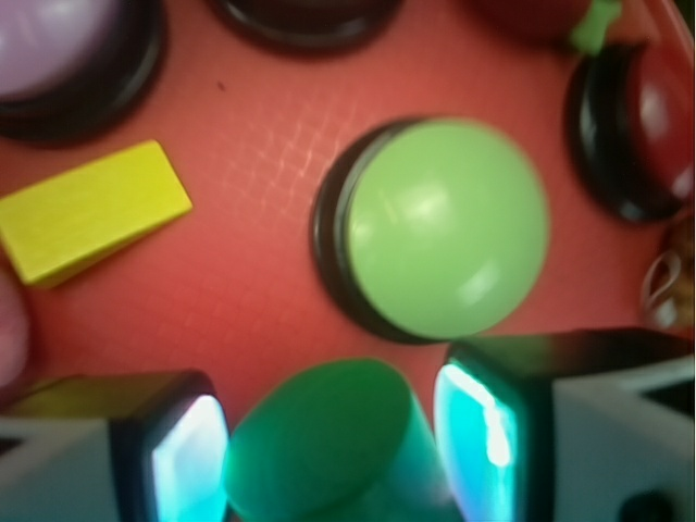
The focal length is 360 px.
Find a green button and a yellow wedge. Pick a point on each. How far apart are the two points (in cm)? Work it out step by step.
Green button: at (445, 223), depth ≈ 11.2 cm
Yellow wedge: at (92, 208), depth ≈ 12.0 cm
Offset in the image plane ≈ 11.9 cm
Depth offset = 12.0 - 11.2 = 0.8 cm
Straight-line distance = √(offset in the image plane² + depth offset²) = √(11.9² + 0.8²) = 11.9 cm
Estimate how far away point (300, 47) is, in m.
0.135
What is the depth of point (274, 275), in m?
0.146
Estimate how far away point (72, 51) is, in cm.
9.7
